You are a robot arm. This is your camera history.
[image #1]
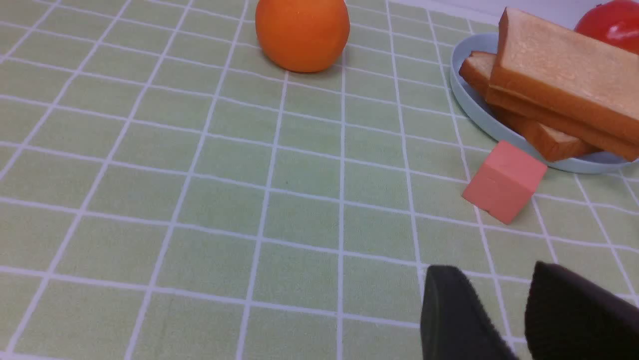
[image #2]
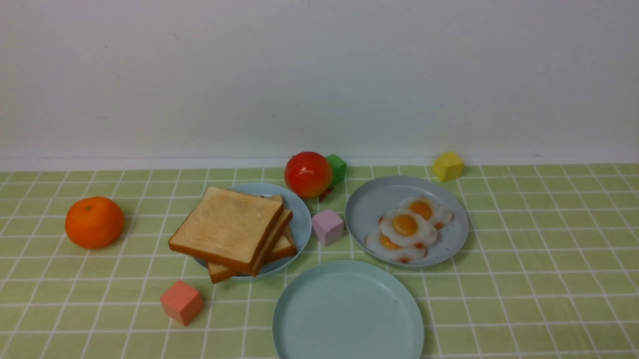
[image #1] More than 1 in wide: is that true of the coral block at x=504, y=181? yes
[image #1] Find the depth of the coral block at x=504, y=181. about 11.4 in
